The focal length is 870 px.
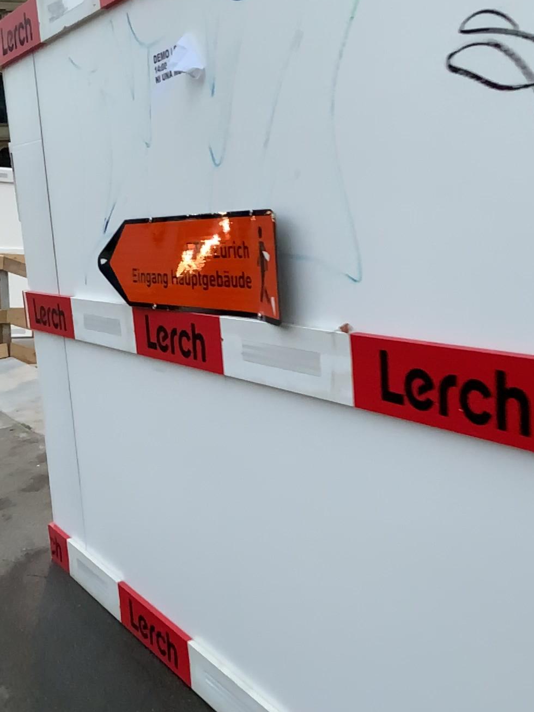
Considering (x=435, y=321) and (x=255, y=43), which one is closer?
(x=435, y=321)

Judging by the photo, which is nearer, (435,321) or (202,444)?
(435,321)

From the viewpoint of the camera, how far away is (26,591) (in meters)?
3.25

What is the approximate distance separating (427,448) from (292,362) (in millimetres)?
397

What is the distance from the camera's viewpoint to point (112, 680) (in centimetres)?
260

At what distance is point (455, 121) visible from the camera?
1385 millimetres

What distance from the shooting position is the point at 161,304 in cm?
231

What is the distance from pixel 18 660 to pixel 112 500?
578mm

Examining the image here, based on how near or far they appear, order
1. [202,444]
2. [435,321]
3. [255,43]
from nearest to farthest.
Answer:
[435,321] < [255,43] < [202,444]

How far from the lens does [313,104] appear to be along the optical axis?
5.51ft

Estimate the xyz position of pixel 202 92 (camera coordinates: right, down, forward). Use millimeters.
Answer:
(-152, -622, 2024)

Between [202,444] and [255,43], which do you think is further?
[202,444]

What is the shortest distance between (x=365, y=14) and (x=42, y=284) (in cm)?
187

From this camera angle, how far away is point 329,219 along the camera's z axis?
5.60ft

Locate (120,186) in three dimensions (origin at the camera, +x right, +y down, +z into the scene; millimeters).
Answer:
(-432, -500, 2530)

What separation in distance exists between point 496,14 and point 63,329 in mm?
2097

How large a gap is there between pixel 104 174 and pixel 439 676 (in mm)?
1755

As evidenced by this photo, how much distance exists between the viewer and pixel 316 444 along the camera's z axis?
1862 mm

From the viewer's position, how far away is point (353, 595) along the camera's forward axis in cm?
184

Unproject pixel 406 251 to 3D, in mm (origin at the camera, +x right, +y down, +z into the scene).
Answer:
(246, -184, 1536)

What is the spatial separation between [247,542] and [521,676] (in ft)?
2.84

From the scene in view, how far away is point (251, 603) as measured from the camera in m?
2.24

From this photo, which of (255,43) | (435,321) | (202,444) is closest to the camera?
(435,321)
